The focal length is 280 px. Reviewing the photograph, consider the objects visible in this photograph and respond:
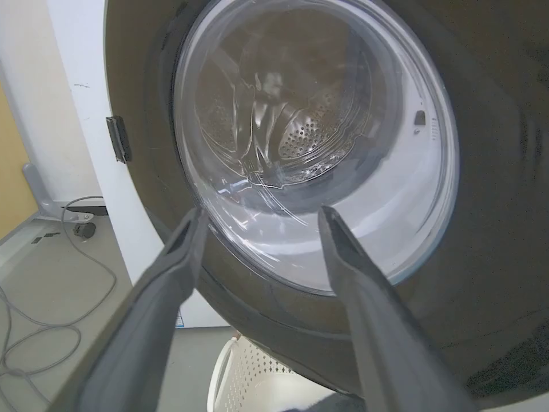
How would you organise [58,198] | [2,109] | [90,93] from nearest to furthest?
1. [90,93]
2. [2,109]
3. [58,198]

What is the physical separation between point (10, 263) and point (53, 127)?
0.458 meters

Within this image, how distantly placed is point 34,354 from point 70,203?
0.589 m

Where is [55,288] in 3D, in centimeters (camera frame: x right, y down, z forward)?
(-61.5, 23.3, 76.5)

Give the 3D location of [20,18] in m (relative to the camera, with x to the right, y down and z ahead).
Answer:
(-0.706, -0.520, 0.707)

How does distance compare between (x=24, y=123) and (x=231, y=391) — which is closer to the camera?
(x=231, y=391)

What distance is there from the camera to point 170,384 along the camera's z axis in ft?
1.800

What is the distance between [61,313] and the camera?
692mm

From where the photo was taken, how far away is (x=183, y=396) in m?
0.530

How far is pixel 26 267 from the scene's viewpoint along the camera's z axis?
83.7 cm

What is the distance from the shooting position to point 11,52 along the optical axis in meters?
0.749

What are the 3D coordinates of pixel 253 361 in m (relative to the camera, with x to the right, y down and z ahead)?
(-0.039, 0.287, 0.522)

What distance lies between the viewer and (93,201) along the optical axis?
3.346 feet

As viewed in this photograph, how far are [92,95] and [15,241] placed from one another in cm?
84.5

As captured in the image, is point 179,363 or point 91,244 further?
point 91,244

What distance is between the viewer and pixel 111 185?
17.04 inches

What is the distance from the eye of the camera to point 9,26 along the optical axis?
0.713 m

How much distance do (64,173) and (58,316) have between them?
522 mm

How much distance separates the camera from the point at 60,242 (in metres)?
0.939

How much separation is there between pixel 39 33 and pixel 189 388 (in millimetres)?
997

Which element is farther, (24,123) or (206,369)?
(24,123)

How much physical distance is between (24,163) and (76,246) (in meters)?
0.325

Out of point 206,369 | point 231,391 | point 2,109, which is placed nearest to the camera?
point 231,391
